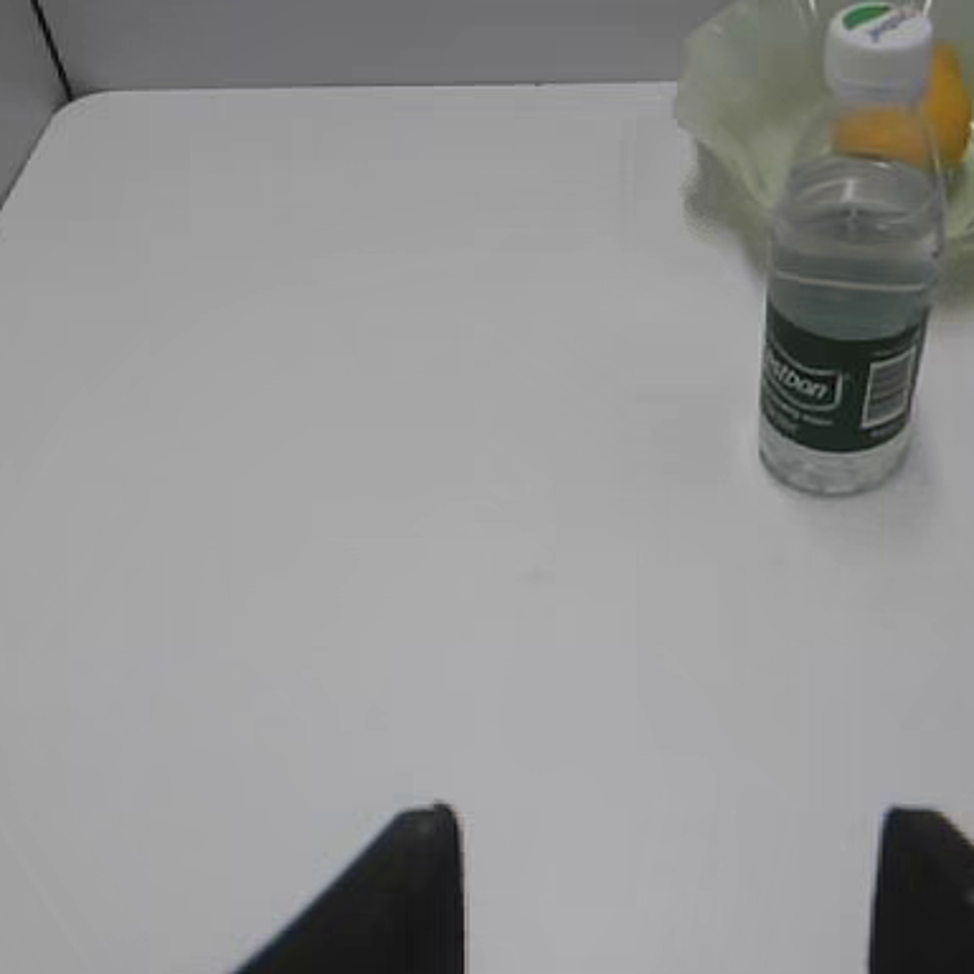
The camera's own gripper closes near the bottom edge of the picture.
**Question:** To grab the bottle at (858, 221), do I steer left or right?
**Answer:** right

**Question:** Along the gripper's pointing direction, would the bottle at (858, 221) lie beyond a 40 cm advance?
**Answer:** no

